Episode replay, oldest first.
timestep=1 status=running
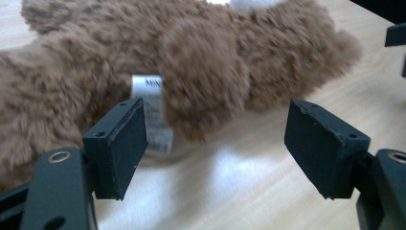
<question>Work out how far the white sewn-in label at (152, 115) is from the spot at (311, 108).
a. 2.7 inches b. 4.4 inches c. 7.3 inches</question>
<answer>b. 4.4 inches</answer>
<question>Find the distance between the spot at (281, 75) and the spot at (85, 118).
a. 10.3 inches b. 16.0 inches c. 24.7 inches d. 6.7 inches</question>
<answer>d. 6.7 inches</answer>
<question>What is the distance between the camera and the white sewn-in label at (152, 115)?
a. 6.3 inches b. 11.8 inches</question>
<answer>a. 6.3 inches</answer>
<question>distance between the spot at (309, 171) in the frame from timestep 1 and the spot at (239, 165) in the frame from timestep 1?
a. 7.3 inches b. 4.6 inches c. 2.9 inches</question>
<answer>b. 4.6 inches</answer>
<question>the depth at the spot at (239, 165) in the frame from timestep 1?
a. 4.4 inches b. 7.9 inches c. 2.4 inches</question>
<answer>b. 7.9 inches</answer>
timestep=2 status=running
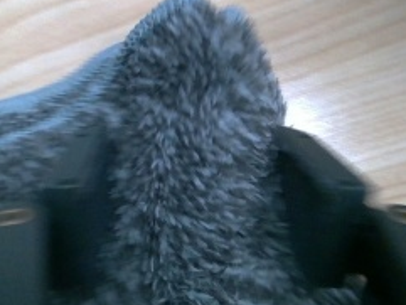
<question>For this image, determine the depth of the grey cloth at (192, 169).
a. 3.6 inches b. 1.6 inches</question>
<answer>a. 3.6 inches</answer>
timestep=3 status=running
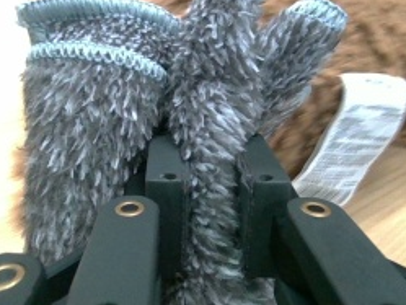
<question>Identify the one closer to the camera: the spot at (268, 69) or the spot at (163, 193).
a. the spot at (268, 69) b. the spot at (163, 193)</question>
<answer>b. the spot at (163, 193)</answer>
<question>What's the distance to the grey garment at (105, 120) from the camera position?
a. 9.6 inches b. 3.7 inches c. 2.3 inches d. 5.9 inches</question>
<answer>b. 3.7 inches</answer>
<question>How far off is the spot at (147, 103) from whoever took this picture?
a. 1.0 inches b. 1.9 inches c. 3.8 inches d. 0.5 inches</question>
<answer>c. 3.8 inches</answer>
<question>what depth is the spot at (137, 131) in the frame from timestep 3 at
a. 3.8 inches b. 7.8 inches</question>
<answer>a. 3.8 inches</answer>
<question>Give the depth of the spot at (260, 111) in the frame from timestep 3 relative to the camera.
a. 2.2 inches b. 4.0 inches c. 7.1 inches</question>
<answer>b. 4.0 inches</answer>
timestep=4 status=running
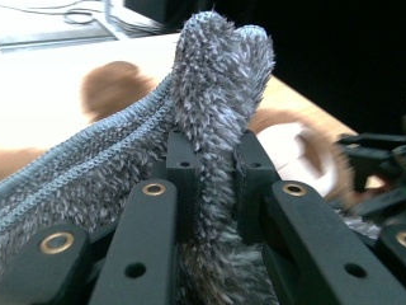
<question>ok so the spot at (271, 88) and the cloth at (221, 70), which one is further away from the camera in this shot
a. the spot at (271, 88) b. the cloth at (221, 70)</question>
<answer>a. the spot at (271, 88)</answer>
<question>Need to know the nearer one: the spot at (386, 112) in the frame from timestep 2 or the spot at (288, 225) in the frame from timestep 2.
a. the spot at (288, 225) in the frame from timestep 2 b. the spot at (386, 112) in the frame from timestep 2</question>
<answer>a. the spot at (288, 225) in the frame from timestep 2</answer>
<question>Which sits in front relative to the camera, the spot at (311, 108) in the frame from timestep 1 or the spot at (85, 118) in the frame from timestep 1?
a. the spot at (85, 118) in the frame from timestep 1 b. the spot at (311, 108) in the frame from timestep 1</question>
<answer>b. the spot at (311, 108) in the frame from timestep 1</answer>
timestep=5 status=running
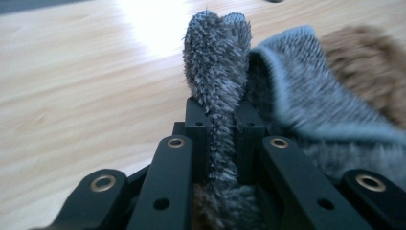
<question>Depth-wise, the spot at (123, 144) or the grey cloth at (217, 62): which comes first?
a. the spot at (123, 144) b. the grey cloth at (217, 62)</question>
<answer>b. the grey cloth at (217, 62)</answer>
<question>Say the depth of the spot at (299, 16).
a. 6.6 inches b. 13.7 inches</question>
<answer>b. 13.7 inches</answer>
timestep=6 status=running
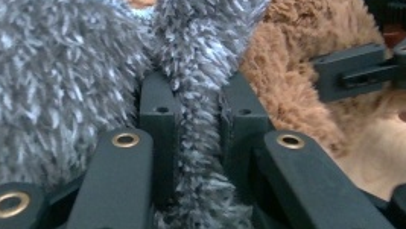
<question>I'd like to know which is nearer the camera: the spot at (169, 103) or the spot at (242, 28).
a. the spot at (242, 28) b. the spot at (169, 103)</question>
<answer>b. the spot at (169, 103)</answer>
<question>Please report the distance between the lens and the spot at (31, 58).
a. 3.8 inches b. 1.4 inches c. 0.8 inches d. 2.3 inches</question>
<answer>a. 3.8 inches</answer>
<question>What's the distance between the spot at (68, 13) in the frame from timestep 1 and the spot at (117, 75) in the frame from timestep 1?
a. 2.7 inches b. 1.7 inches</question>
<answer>a. 2.7 inches</answer>
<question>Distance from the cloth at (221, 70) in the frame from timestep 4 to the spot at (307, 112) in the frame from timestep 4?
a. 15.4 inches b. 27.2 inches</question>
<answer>a. 15.4 inches</answer>
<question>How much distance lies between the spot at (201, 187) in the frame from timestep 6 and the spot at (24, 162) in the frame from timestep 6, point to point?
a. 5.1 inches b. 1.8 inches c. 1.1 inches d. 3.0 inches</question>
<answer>b. 1.8 inches</answer>
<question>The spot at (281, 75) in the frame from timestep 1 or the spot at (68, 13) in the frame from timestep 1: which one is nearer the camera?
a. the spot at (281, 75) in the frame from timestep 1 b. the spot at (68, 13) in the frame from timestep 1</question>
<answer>b. the spot at (68, 13) in the frame from timestep 1</answer>
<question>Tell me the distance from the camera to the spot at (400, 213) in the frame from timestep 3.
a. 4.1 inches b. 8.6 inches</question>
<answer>b. 8.6 inches</answer>
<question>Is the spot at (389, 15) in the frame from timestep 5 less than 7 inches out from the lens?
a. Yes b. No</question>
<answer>b. No</answer>
